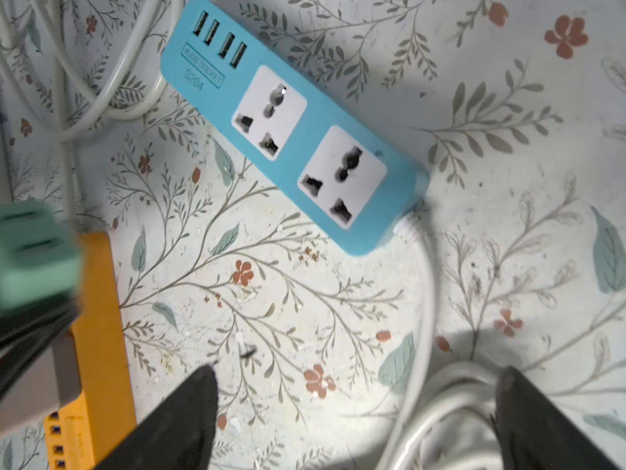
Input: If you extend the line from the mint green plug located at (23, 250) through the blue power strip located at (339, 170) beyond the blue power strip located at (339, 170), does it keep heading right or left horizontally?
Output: Right
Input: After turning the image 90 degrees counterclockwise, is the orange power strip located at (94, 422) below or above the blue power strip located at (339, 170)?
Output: Below
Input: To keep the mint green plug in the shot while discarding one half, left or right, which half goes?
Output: Right
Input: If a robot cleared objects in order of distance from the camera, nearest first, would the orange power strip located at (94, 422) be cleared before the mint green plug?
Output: No
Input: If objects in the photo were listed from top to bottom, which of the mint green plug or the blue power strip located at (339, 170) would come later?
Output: The mint green plug
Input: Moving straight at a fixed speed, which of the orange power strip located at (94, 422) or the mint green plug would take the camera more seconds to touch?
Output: The orange power strip
